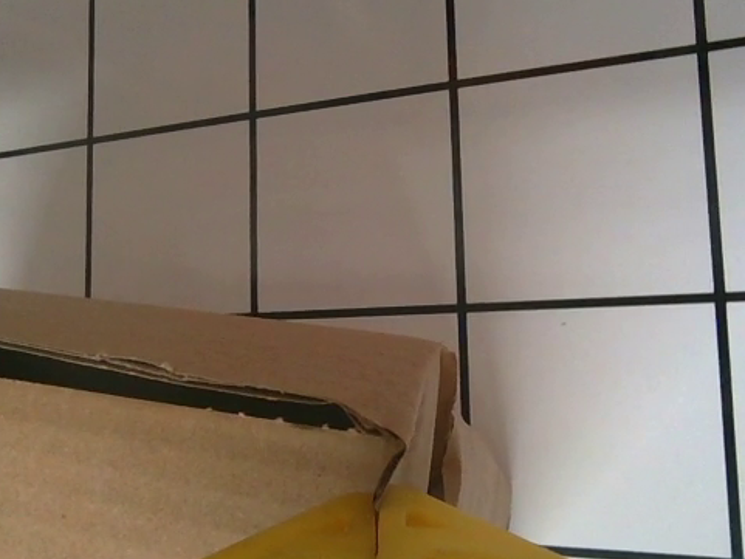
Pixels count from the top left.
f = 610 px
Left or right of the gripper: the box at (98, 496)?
left
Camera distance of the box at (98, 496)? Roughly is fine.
roughly 11 centimeters
